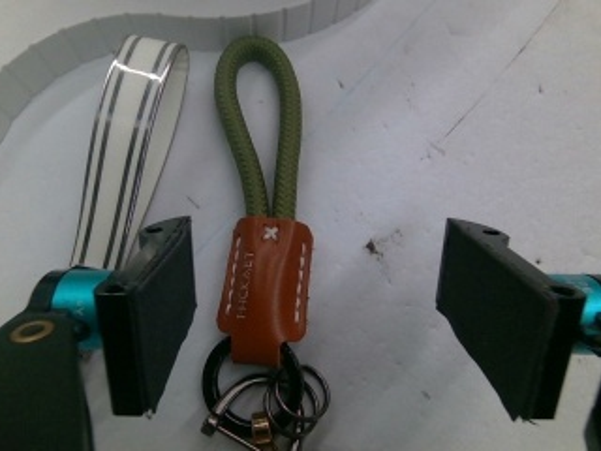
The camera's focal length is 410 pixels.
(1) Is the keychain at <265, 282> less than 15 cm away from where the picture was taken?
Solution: Yep.
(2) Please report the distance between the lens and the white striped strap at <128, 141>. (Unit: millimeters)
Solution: Roughly 111 mm from the viewpoint.
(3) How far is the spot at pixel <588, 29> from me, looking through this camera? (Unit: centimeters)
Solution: Its depth is about 15.8 cm.
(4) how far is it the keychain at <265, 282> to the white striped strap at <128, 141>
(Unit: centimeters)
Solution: About 5.5 cm.
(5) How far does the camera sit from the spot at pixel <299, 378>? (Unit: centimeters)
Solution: About 10.7 cm.
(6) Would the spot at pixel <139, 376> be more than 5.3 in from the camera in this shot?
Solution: Nope.
